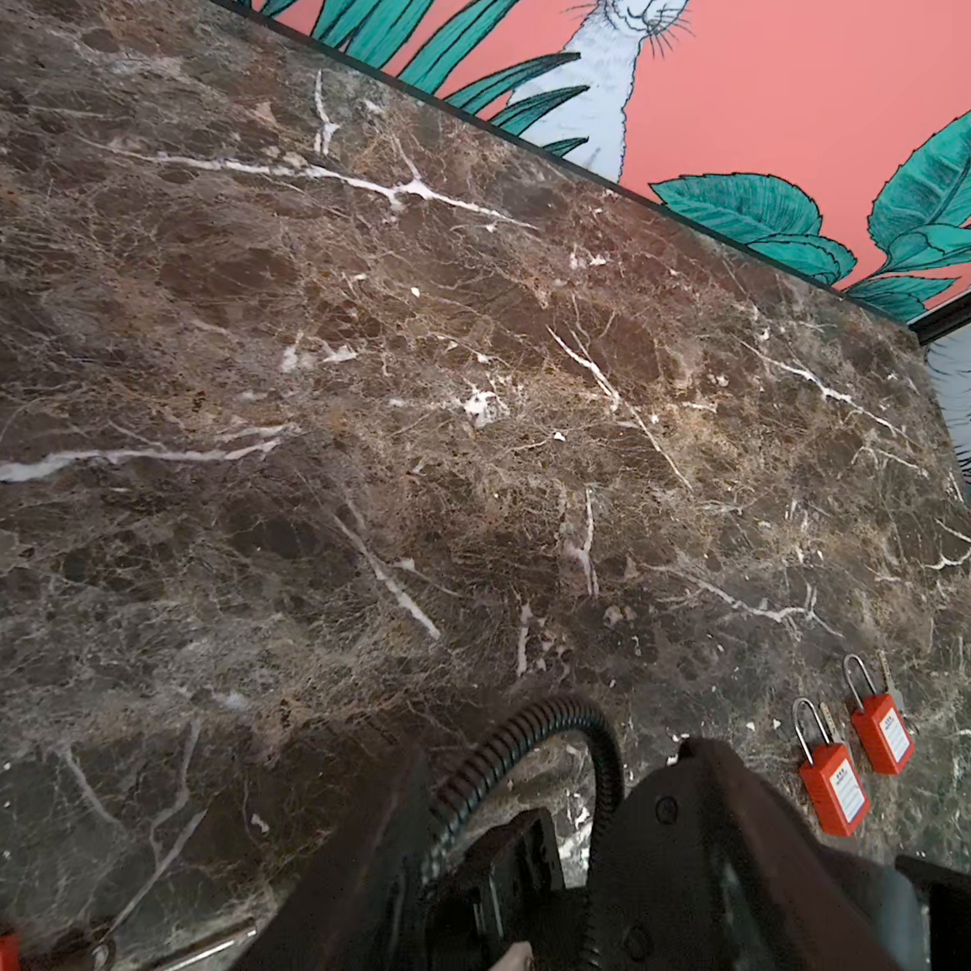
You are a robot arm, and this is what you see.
To aim directly at the orange padlock located at [829, 776], the end effector must shift, in its own camera frame, down.
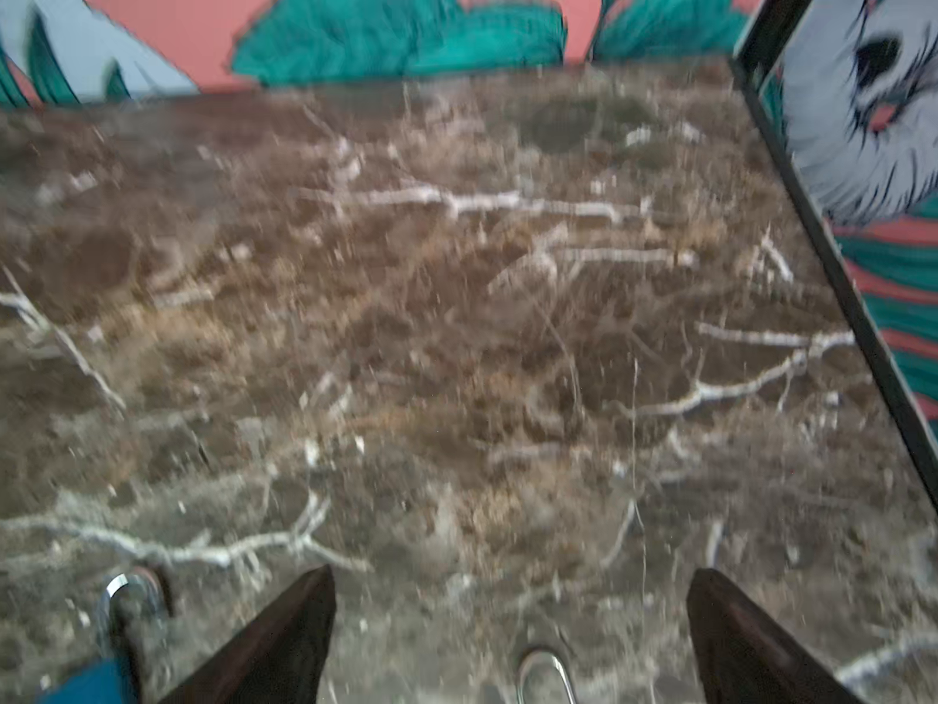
To aim directly at the small blue padlock, the end effector must shift, in its own camera frame, down.
